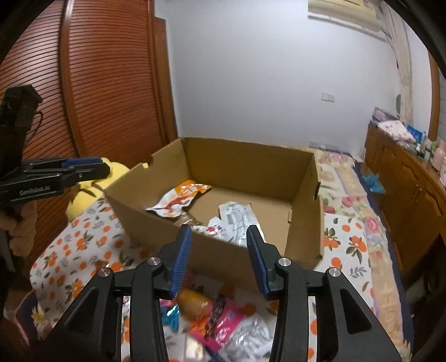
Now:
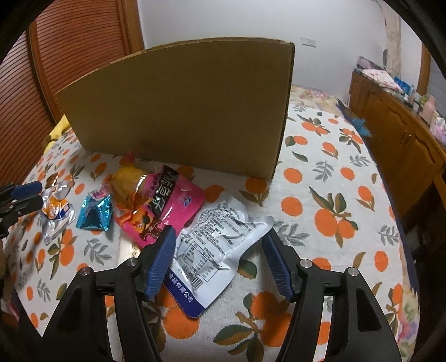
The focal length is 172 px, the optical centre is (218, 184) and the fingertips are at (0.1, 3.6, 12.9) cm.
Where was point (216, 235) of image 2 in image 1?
[251, 344]
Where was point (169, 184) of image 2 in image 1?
[221, 305]
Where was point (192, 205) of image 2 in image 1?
[235, 319]
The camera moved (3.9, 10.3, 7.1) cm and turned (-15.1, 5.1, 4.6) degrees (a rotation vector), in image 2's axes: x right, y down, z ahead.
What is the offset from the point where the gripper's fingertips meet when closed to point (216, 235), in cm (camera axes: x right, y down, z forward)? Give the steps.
In image 1: (251, 344)
Lens distortion: too large to triangulate
Depth ≈ 11.0 cm
Right of the camera = (x − centre x) × depth / focal length = (216 − 218) × 11.0 / 172 = -0.1 cm
Down from the camera = (y − centre y) × depth / focal length = (235 − 184) × 11.0 / 172 = 3.3 cm
Offset = (right, down, depth) − fingertips = (-0.1, 3.3, 11.0) − (0.1, 3.6, 12.9) = (-0.2, -0.3, -1.9) cm
If I closed now, would that point be between the fingertips? yes
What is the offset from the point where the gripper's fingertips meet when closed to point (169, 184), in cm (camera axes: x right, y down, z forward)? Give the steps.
In image 1: (221, 305)
Lens distortion: too large to triangulate
Depth ≈ 14.6 cm
Right of the camera = (x − centre x) × depth / focal length = (169 − 218) × 14.6 / 172 = -4.2 cm
Down from the camera = (y − centre y) × depth / focal length = (184 − 184) × 14.6 / 172 = 0.0 cm
Offset = (right, down, depth) − fingertips = (-4.2, 0.0, 14.6) − (0.1, 3.6, 12.9) = (-4.3, -3.6, 1.7) cm
If I closed now, would that point be between the fingertips? no
